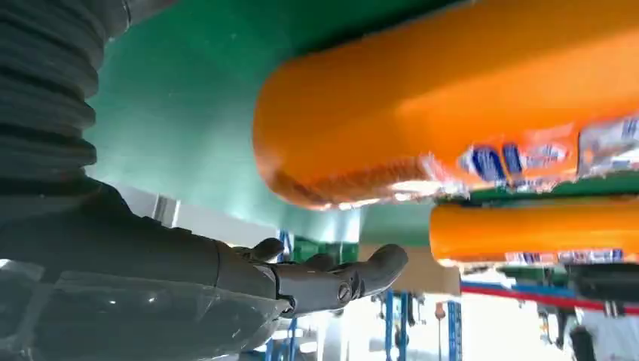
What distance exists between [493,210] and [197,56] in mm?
333

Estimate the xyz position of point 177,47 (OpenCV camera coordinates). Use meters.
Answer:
(-0.070, -0.066, 0.158)

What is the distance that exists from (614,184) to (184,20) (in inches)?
14.34

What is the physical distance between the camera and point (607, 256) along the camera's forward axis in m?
0.31

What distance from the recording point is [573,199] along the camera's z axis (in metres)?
0.33

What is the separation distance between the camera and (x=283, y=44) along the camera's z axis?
5.89 inches

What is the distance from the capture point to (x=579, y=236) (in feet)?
1.01

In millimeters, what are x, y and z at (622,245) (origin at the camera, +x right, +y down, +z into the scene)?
(278, 58, 298)

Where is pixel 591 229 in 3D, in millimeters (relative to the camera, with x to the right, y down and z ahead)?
(256, 45, 304)

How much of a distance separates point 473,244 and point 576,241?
0.302 feet

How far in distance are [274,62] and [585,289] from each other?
85.2 centimetres

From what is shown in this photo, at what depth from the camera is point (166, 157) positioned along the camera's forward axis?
32.2 cm

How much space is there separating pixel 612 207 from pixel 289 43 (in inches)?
13.29

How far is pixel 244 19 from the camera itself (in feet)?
0.45

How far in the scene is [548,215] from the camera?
32.7cm

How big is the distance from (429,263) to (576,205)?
479mm

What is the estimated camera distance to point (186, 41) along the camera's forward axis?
0.15 m

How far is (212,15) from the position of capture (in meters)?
0.14
